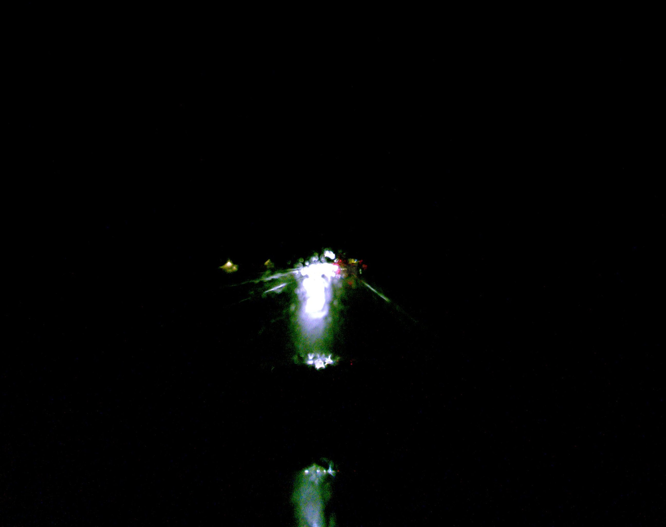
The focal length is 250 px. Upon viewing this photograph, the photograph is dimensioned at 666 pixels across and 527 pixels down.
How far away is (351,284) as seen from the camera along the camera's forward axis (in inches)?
1047

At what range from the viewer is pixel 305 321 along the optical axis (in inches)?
268

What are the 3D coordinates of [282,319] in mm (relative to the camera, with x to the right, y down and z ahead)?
(-1461, 1513, 6621)

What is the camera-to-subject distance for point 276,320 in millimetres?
6839

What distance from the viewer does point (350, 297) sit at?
10615 millimetres

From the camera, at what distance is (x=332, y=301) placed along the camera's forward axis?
9792 mm

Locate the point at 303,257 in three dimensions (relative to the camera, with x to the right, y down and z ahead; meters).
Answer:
(-10.76, -1.26, 77.81)

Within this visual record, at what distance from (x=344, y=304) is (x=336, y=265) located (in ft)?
58.7

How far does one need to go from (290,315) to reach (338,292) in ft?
18.2

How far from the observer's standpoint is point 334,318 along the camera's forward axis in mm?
6946

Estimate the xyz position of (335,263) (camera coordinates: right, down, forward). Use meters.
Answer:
(-0.19, 0.10, 26.59)

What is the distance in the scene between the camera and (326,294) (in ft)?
38.1

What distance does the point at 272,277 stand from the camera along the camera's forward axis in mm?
27562

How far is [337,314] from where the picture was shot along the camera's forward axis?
7.33 m
